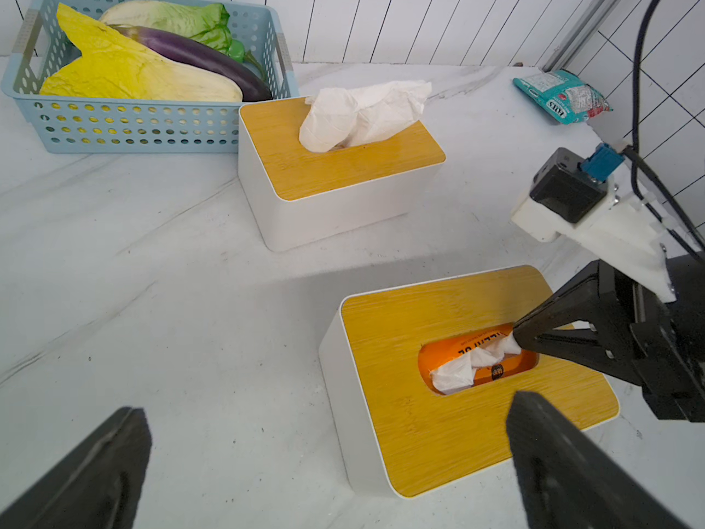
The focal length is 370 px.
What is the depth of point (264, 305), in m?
0.371
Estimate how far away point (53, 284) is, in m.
0.339
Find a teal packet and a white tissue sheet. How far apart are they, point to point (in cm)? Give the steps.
Teal packet: at (560, 93), depth ≈ 67.8 cm
White tissue sheet: at (360, 116), depth ≈ 35.3 cm
Difference in the image plane ≈ 43.0 cm
Depth difference = 67.8 - 35.3 = 32.5 cm
Distance = √(difference in the image plane² + depth difference²) = √(43.0² + 32.5²) = 53.9 cm
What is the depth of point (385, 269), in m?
0.427
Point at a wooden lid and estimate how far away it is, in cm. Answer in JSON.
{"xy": [305, 173], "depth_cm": 35.7}
